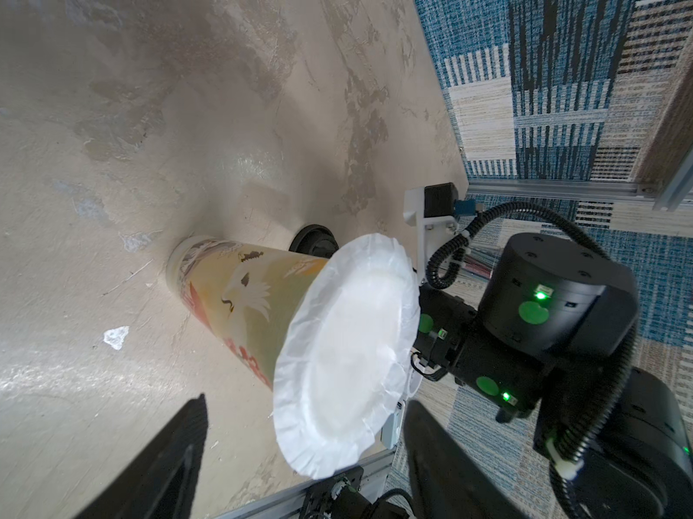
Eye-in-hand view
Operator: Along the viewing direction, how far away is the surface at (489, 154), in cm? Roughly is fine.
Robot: 77 centimeters.
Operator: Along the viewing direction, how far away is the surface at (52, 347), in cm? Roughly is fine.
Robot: 17 centimeters.
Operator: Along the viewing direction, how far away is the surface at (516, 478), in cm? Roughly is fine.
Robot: 70 centimeters.
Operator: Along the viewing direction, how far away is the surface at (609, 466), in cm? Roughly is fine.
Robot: 19 centimeters.
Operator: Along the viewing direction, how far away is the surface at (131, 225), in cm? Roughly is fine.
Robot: 19 centimeters.
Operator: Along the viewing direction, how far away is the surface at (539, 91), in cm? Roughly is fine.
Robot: 58 centimeters.
